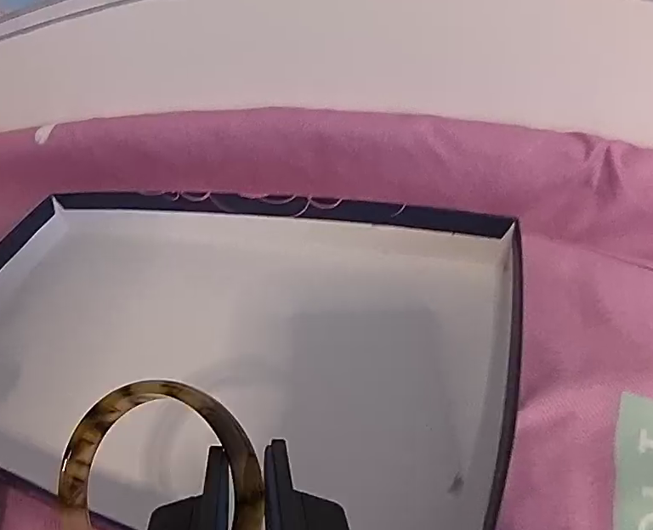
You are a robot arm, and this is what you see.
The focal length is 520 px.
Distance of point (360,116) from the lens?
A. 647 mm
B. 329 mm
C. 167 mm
B. 329 mm
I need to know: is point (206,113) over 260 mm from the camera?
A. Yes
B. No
A. Yes
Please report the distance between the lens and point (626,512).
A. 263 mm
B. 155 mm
B. 155 mm
